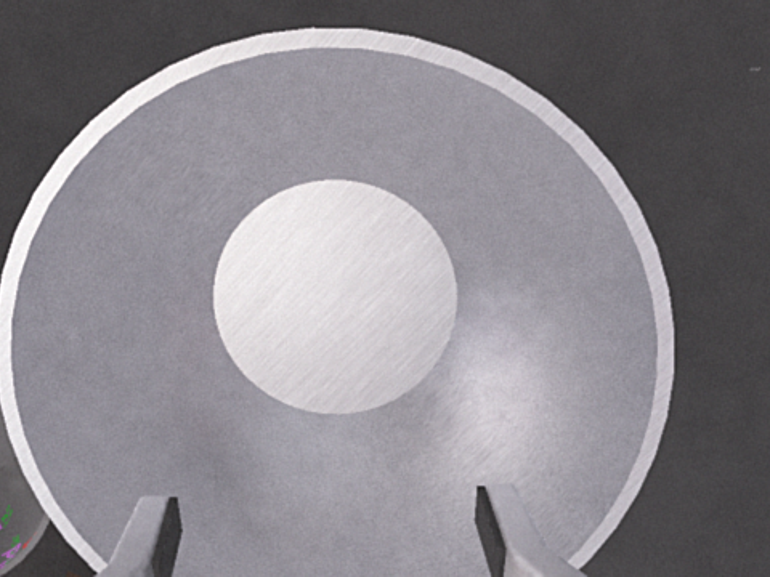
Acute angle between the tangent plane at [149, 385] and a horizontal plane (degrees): 58°
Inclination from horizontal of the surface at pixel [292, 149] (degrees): 51°
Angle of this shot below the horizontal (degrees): 75°
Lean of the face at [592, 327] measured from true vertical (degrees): 18°
